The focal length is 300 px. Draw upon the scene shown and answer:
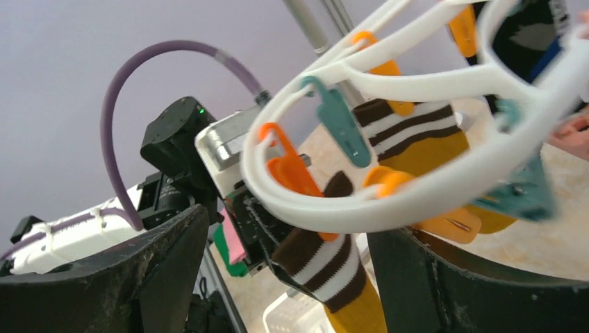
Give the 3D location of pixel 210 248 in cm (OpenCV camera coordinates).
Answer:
(-24.3, 23.0, 86.8)

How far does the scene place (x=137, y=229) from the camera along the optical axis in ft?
1.04

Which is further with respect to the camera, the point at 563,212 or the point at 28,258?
the point at 563,212

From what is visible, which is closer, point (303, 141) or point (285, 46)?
point (285, 46)

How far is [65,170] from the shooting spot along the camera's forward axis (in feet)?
2.17

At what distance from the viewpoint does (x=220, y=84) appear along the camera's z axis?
745mm

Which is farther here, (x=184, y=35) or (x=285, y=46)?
(x=285, y=46)

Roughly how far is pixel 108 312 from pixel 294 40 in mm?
810

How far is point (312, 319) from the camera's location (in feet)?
1.90

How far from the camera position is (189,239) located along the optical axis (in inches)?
4.74

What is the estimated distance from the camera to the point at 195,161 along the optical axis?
0.904ft

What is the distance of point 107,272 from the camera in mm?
69

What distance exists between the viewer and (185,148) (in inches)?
10.37

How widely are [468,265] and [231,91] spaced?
0.75 metres

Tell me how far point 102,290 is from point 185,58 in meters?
0.70

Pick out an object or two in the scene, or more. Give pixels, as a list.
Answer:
- hanger (417, 198)

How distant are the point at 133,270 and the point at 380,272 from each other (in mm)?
92

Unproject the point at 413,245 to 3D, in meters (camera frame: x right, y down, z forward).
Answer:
(0.037, 0.024, 0.092)
